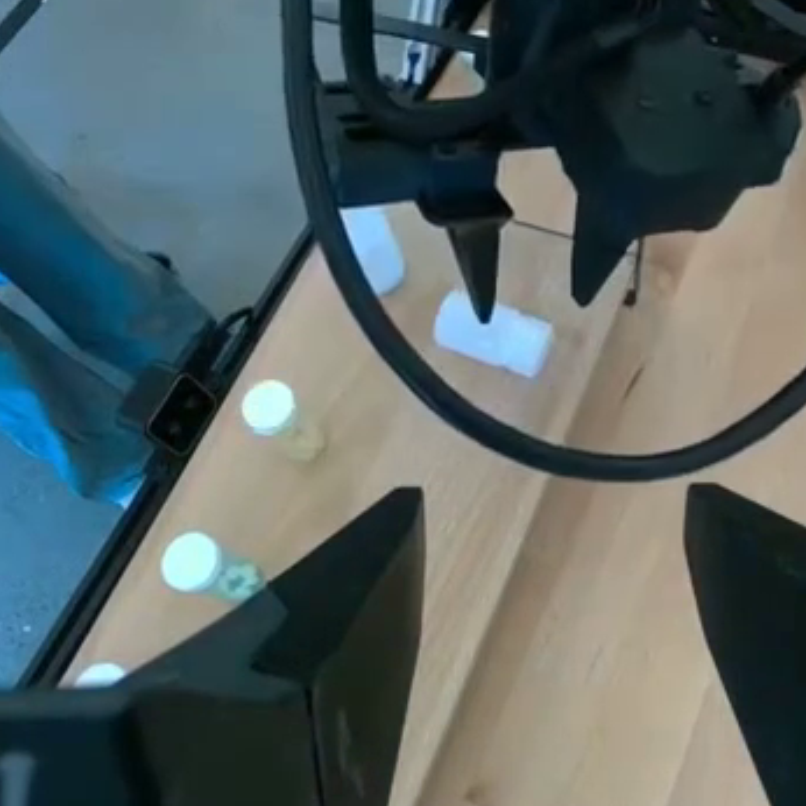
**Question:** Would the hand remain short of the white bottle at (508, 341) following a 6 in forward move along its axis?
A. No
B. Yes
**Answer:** B. Yes

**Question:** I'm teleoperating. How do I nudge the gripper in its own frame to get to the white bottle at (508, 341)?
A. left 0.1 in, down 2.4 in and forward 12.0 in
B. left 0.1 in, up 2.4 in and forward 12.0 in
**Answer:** A. left 0.1 in, down 2.4 in and forward 12.0 in

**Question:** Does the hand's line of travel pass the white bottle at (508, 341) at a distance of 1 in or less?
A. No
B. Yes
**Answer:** A. No

